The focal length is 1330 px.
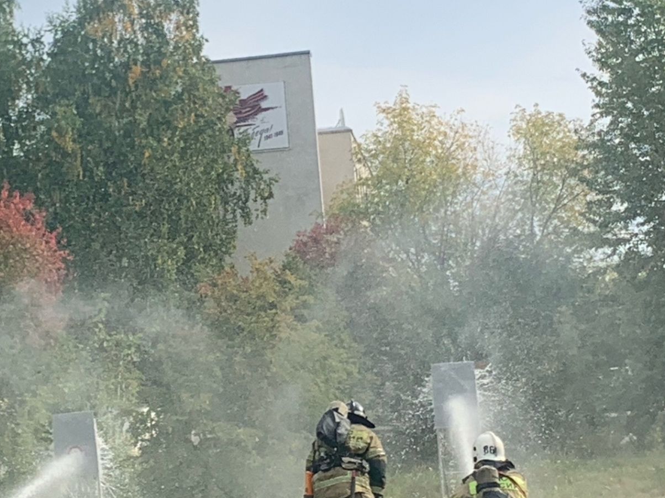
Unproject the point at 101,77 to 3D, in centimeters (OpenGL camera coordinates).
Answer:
(-787, 587, -4521)

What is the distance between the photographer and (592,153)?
130 ft

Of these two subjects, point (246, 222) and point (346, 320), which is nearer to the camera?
point (346, 320)

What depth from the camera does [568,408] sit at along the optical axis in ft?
124

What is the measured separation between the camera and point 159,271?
43.2m

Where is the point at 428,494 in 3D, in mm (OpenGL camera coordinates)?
(2057, -5290, -28876)

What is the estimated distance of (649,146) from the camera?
122 ft

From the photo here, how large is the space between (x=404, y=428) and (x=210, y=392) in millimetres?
5624

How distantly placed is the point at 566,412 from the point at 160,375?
1160 centimetres

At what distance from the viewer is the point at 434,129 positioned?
54.0 meters

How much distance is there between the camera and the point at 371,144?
2145 inches

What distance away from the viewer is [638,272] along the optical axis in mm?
37198

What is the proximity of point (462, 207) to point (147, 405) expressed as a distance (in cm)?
2225

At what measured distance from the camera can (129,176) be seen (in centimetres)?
4431

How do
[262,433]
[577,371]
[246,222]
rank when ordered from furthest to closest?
[246,222] → [577,371] → [262,433]

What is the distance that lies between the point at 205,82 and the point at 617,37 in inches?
564

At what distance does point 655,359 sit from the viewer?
36.6 meters

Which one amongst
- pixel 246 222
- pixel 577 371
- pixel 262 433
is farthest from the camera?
pixel 246 222

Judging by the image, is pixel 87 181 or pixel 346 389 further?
pixel 87 181

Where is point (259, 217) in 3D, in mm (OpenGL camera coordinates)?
(-2639, 1136, -48020)

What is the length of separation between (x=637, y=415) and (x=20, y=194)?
20.7 meters

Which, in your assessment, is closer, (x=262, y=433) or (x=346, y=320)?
(x=262, y=433)

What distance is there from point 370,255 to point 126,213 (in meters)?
8.73
